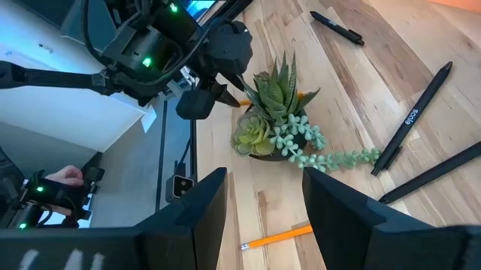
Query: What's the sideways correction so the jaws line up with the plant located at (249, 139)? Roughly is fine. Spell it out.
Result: left: five millimetres
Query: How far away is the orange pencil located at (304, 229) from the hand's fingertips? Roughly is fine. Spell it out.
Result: two hundred twenty-one millimetres
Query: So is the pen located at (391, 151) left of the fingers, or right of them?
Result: right
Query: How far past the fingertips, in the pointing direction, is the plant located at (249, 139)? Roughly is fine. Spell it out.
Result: one hundred ninety-five millimetres
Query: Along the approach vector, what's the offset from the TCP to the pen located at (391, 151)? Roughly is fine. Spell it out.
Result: one hundred forty-two millimetres
